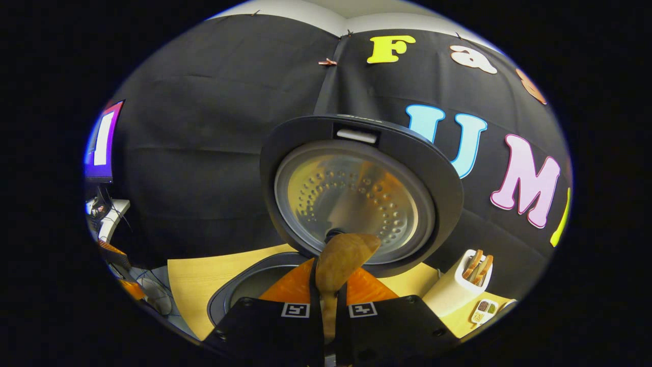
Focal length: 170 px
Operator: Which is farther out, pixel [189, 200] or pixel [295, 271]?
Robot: pixel [189, 200]
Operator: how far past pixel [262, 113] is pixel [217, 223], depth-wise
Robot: 230 mm
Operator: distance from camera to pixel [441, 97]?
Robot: 387 mm
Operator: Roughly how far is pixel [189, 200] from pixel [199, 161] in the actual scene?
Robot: 261 mm
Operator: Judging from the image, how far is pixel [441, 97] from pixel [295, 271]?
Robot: 679 mm
